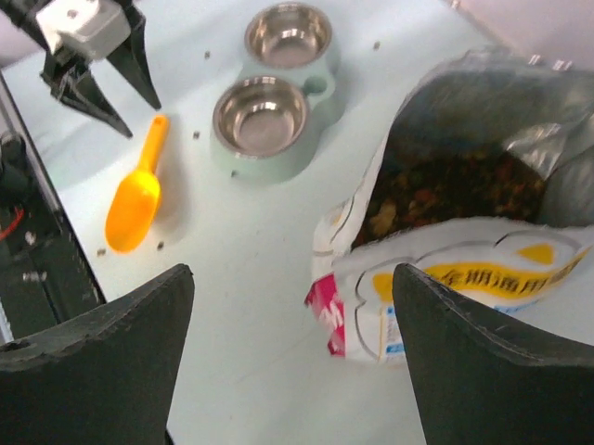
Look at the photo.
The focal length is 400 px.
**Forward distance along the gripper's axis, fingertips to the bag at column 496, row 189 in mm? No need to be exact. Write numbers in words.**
two hundred millimetres

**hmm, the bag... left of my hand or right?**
right

